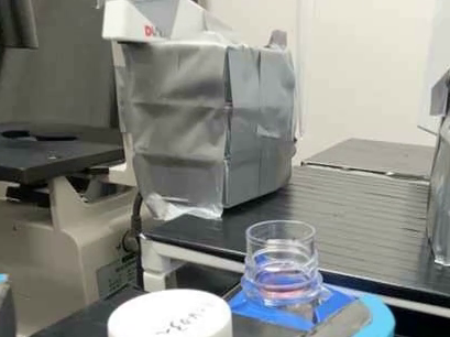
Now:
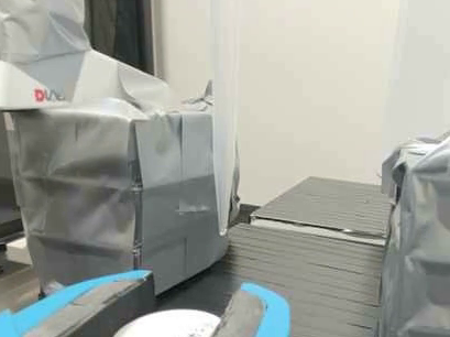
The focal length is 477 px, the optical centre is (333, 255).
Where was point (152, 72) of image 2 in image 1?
hidden
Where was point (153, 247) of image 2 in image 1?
[237, 161]
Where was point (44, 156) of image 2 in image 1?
[150, 83]
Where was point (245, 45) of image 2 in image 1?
[286, 21]
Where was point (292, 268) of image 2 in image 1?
[346, 194]
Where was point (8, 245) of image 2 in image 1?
[110, 168]
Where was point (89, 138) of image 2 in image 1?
[190, 64]
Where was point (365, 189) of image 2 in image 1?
[402, 147]
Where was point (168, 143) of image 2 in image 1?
[250, 73]
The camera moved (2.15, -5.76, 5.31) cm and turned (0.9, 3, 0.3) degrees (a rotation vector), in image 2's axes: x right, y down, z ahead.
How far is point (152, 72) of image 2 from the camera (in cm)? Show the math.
Same point in image 1: hidden, so can't triangulate
Estimated depth ≈ 103.9 cm
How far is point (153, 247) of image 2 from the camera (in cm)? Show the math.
Same point in image 1: (237, 161)
Lens distortion: small
With the camera's turn undone = (237, 161) rotated by (-0.9, -3, -0.3) degrees = (211, 168)
Parallax in y = 168 - 247 = -79 px
Pixels from centre = 168 - 255 = -87 px
Depth = (focal length · move down - pixels from centre · move ahead) / parallax = (477 · (-5.76) - (-87) · 5.31) / (-79) = (-2747.52 - (-461.97)) / (-79) = -2285.55 / (-79) = 28.9 cm
